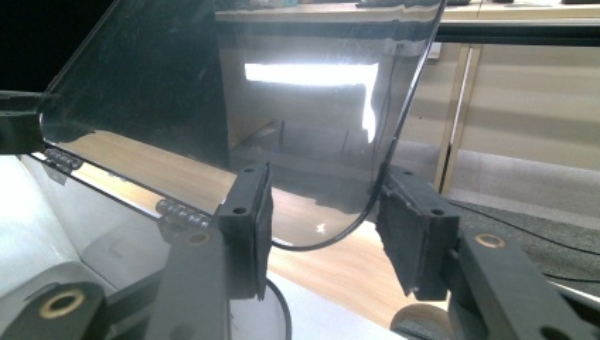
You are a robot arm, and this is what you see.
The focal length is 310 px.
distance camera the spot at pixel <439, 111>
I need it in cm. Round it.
I'd estimate 116 centimetres.
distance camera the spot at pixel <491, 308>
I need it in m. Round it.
Its depth is about 0.05 metres.
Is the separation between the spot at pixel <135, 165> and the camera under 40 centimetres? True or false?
true
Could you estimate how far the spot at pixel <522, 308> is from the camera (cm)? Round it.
The depth is 5 centimetres.
